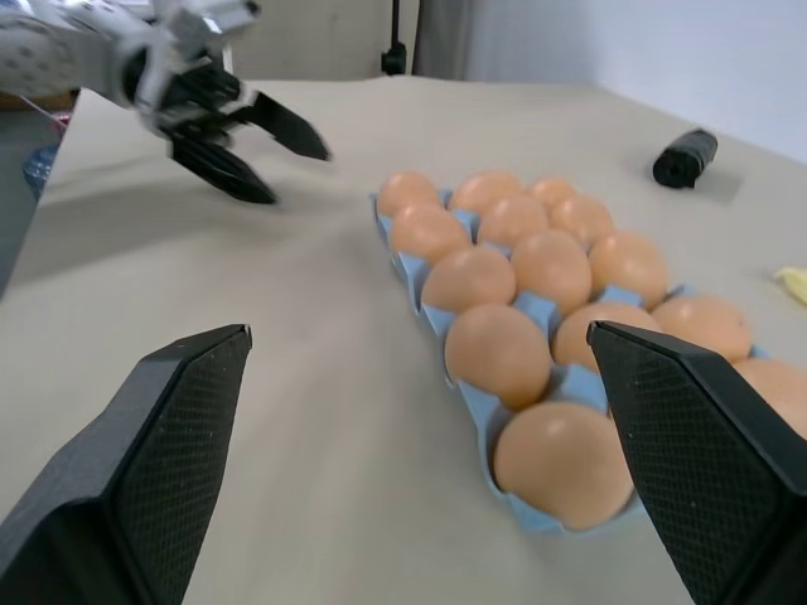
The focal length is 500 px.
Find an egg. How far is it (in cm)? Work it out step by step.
Pixel: (497, 352)
Edge pixels: (449, 327), (549, 377)
Apparent span = sqrt((549 - 449)**2 + (377 - 327)**2) = 112 px
Real span ~ 4.5 cm
Distance = focal length * real span / apparent span = 500 * 4.5 / 112 = 20.1 cm
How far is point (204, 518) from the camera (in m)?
0.078
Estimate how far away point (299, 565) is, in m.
0.159
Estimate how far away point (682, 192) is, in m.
0.479
